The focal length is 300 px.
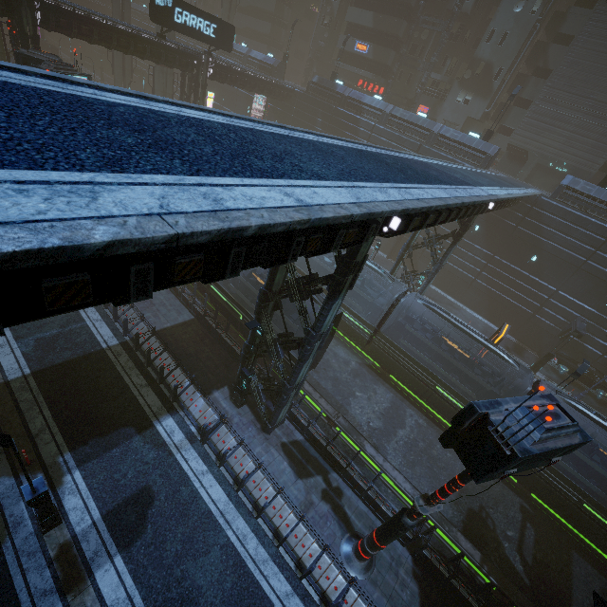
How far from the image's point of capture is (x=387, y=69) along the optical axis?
41188 mm

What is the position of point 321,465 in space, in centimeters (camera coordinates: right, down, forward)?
(81, 743, 1394)

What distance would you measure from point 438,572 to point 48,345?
1917 cm

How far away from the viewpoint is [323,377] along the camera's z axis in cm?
1972

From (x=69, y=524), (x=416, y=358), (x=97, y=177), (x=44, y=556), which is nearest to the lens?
(x=97, y=177)

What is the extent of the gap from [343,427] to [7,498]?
13435 millimetres

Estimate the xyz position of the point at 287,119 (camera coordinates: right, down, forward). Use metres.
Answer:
(-2.10, -24.64, 40.75)

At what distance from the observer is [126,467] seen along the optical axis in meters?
11.5

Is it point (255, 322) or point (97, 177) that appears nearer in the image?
point (97, 177)

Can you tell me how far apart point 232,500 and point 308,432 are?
428cm

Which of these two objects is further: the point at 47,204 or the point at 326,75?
the point at 326,75

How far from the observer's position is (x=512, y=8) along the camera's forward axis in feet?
109

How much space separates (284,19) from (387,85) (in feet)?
89.6

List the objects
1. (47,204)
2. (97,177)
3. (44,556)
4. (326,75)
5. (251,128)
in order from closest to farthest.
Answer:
(47,204), (97,177), (251,128), (44,556), (326,75)

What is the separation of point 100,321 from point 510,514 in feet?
79.8

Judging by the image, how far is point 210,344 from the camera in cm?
1736

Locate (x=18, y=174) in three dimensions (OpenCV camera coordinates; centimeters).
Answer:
(-209, -95, 222)

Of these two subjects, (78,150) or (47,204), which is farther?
(78,150)

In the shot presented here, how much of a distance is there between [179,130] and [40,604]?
12712 millimetres

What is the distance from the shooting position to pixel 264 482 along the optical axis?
1195cm

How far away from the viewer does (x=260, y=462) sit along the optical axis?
11.9 meters

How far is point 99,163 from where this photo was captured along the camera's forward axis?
110 inches

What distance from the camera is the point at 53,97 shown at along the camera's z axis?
12.7 ft
